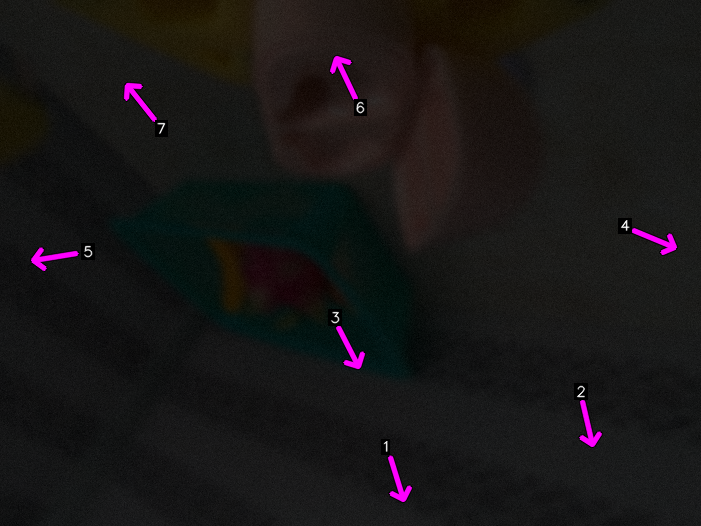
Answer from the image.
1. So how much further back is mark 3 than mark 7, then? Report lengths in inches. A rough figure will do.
4
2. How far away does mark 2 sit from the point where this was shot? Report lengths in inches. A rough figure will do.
19
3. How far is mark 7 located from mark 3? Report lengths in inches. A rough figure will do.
17
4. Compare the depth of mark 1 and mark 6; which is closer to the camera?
mark 6
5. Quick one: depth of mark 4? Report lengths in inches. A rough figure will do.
17
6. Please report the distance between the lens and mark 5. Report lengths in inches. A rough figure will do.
29
